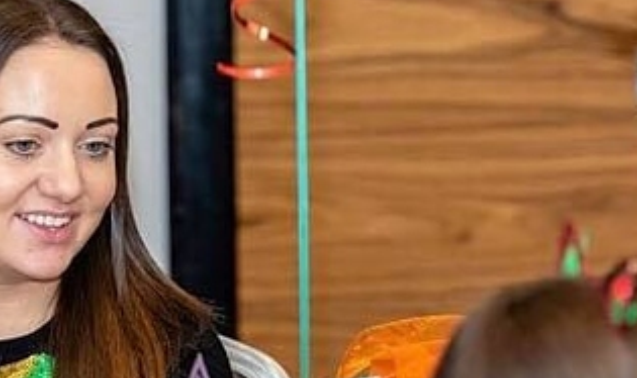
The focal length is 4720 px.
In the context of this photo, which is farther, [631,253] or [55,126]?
[631,253]

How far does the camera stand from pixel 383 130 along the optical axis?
6927mm

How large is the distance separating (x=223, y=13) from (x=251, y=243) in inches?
14.1

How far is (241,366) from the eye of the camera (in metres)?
5.06

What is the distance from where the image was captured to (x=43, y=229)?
188 inches

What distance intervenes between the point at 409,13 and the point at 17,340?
2.12 metres

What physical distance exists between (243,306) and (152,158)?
258mm

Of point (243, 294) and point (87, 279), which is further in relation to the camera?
point (243, 294)

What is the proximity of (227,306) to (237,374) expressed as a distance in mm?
1971

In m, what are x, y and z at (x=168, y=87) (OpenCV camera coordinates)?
(-0.22, -0.15, 6.92)

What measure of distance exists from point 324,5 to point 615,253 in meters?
0.56

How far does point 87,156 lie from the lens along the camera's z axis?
4804mm

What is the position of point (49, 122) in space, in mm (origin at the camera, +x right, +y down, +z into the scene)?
(-272, -68, 4770)

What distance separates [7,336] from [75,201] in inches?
7.7

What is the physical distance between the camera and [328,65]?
6.89 m

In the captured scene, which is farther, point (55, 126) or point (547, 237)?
point (547, 237)

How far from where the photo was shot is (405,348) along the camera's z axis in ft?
14.9

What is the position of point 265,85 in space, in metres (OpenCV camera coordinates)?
(-0.08, -0.15, 6.89)

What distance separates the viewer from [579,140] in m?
6.92

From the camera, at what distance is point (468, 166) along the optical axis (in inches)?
274

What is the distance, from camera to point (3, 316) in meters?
4.88
